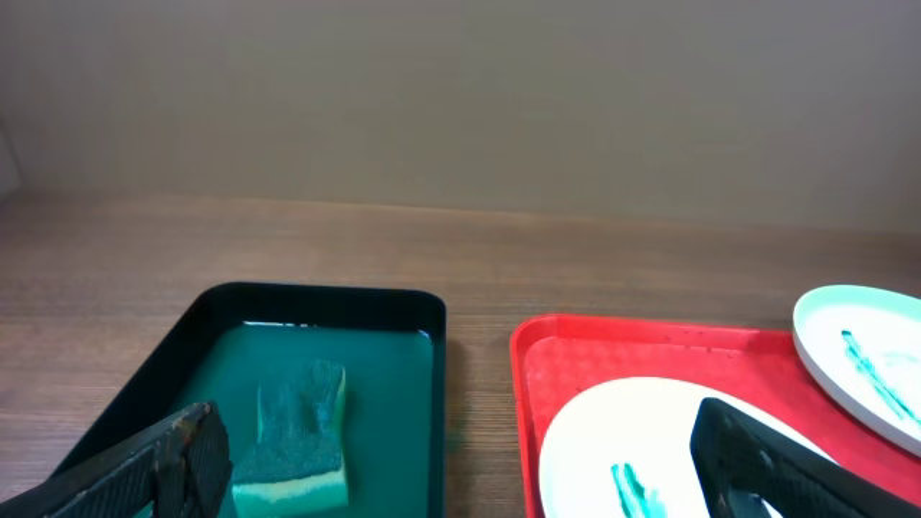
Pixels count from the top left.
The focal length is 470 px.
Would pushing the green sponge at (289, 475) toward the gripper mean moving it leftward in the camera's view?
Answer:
No.
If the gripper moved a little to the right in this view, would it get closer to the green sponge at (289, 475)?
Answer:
No.
